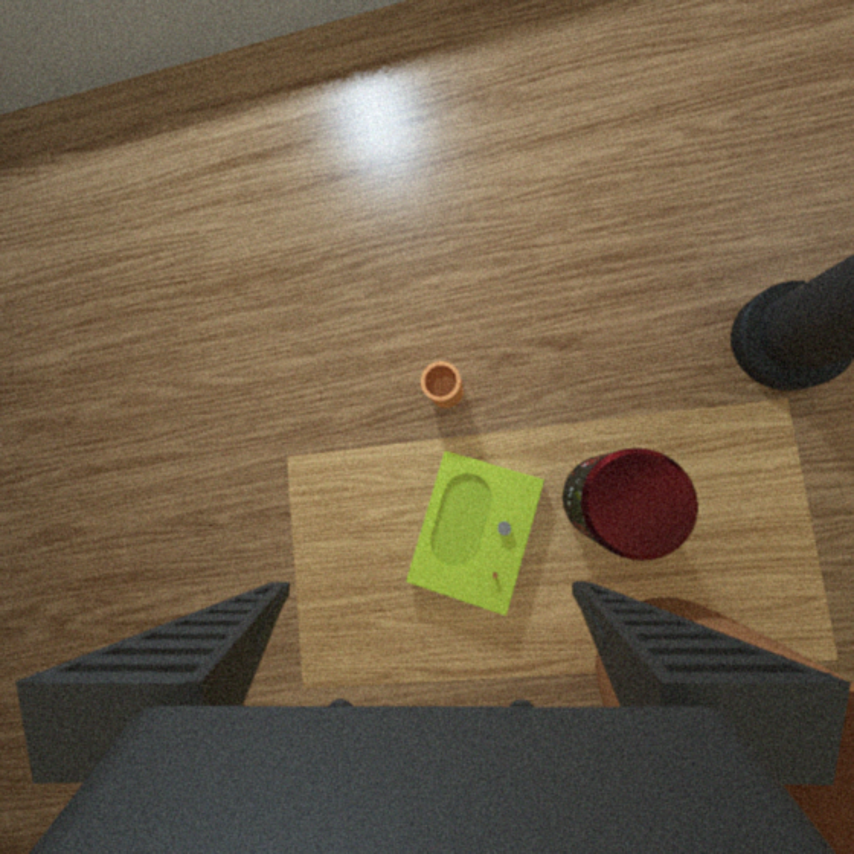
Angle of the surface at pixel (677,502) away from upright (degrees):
90
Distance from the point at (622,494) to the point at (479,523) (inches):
5.5
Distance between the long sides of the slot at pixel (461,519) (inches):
1.7
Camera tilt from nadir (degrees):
10
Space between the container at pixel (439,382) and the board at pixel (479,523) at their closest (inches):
1.6
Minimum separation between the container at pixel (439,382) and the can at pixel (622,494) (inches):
4.5
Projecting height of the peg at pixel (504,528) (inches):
0.3
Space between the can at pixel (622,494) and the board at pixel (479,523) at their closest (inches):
0.7
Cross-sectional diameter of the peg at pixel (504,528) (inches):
0.4
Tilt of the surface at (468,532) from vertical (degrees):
90
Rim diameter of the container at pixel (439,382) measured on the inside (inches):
1.1
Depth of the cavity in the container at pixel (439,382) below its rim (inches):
1.7
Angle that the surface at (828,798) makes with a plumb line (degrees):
2
